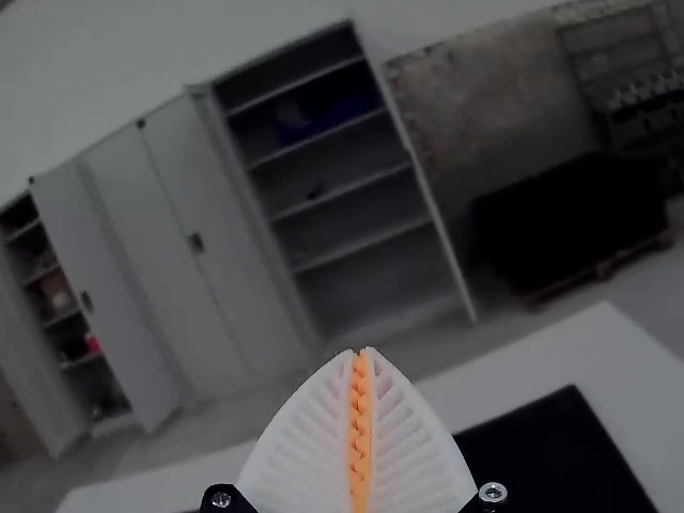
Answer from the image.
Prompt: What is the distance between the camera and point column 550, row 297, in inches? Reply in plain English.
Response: From the lens, point column 550, row 297 is about 126.9 in away.

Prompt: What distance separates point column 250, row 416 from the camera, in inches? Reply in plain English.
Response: From where the picture was taken, point column 250, row 416 is about 133.6 in away.

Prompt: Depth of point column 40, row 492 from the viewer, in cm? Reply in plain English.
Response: Point column 40, row 492 has a depth from the camera of 326.0 cm.

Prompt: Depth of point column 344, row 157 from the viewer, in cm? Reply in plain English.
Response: The range from the camera to point column 344, row 157 is 380.0 cm.

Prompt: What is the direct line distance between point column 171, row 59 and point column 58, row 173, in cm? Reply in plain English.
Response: distance from point column 171, row 59 to point column 58, row 173 is roughly 105.2 cm

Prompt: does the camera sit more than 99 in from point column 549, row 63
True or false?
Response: true

